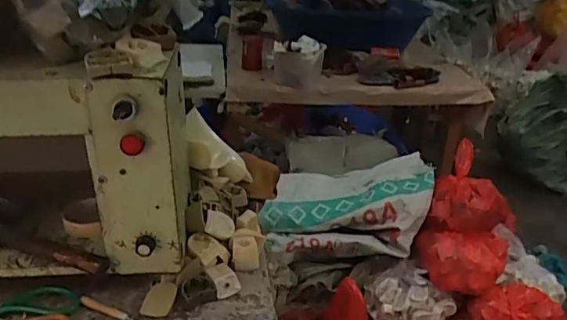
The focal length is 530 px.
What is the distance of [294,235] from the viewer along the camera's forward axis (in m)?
1.31

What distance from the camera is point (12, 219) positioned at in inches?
32.00

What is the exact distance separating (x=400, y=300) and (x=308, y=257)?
9.46 inches

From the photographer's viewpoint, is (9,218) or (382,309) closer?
(9,218)

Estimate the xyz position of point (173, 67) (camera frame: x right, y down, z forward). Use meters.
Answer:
(-0.156, -0.130, 0.746)

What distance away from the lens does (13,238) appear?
752 millimetres

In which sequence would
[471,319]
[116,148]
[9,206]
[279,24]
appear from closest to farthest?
[116,148] < [9,206] < [471,319] < [279,24]

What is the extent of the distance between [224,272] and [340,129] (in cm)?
186.5

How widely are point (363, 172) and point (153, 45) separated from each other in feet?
2.89

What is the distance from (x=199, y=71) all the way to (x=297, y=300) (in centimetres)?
73.1

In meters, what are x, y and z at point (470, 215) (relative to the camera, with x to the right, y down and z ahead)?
(0.461, 0.136, 1.304)

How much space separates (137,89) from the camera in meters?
0.62

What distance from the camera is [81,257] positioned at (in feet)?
2.32

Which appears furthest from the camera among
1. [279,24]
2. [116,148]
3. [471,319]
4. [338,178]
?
[279,24]

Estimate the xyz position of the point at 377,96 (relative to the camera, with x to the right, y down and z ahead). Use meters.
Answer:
(0.284, -0.191, 1.601)

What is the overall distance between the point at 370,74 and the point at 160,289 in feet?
3.93

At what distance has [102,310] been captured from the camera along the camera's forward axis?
72.5 cm

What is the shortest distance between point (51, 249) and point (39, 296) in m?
0.07

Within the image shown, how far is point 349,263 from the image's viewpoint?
4.493 ft

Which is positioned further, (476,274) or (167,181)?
(476,274)

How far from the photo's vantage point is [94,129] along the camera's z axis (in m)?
0.64

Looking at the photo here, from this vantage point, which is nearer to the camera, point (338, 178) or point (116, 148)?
point (116, 148)

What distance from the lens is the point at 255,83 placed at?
157.0cm
